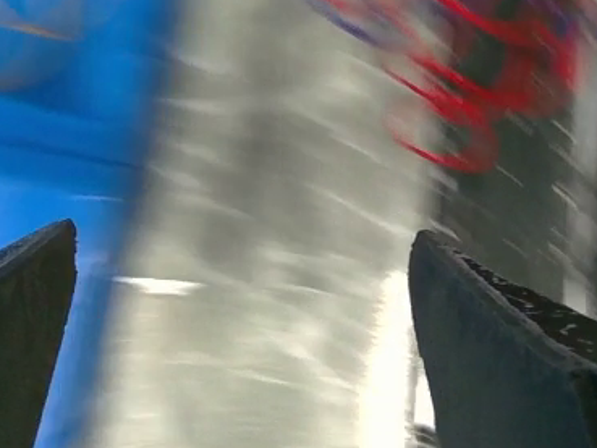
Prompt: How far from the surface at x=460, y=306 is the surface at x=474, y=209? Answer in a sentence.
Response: As the crow flies, the surface at x=474, y=209 to the surface at x=460, y=306 is 180 mm.

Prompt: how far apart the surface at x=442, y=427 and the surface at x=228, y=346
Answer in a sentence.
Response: Between the surface at x=442, y=427 and the surface at x=228, y=346, the distance is 168 mm.

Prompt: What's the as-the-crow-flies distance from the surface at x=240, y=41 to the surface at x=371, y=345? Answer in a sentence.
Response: The estimated distance from the surface at x=371, y=345 to the surface at x=240, y=41 is 147 mm.

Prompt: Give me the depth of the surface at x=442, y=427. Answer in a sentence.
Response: The surface at x=442, y=427 appears at a camera distance of 127 mm.

